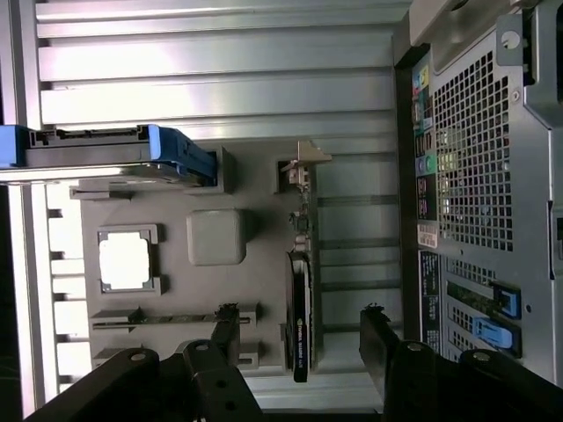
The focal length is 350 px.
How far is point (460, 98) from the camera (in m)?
0.224
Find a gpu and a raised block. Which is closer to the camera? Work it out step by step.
Gpu: pixel (301, 291), depth ≈ 24.1 cm
Raised block: pixel (215, 236), depth ≈ 17.7 cm
Depths: 17.7 < 24.1
Closer: raised block
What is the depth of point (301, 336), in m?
0.243
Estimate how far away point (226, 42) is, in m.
0.317
